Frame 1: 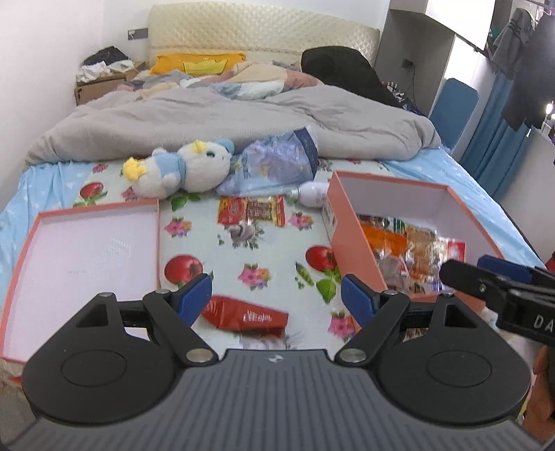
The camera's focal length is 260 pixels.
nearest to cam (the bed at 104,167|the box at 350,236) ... The box.
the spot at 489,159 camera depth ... 71.2 in.
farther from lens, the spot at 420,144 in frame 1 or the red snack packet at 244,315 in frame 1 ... The spot at 420,144 in frame 1.
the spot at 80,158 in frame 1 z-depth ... 23.2 in.
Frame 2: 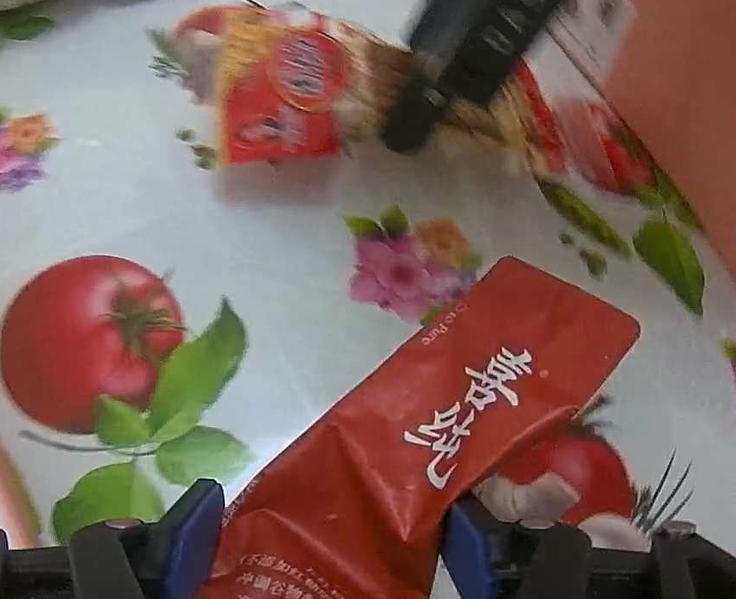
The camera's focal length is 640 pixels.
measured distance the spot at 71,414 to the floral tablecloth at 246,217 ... 3.9 in.
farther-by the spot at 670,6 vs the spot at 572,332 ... 4.7 in.
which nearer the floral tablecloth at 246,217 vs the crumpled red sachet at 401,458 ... The crumpled red sachet.
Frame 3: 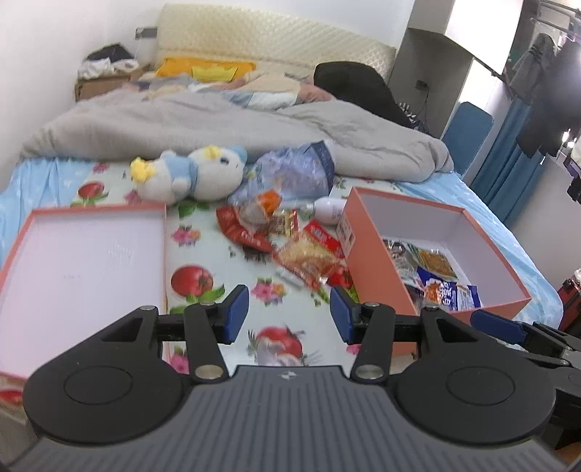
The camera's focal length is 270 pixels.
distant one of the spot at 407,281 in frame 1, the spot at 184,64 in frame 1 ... The spot at 184,64 in frame 1.
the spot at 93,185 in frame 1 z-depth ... 21.3 in.
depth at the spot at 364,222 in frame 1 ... 21.4 in.
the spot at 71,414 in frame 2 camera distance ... 7.5 in.
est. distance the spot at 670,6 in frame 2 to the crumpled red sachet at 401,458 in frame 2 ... 10.3 in.
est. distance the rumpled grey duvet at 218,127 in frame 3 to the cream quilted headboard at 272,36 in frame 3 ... 54.4 in.
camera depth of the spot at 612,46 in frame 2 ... 12.1 in.
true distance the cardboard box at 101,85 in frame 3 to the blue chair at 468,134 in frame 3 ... 99.7 in.
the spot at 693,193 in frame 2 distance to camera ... 11.4 in.
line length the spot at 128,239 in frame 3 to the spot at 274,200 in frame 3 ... 11.4 in.
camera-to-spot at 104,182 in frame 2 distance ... 9.5 in.
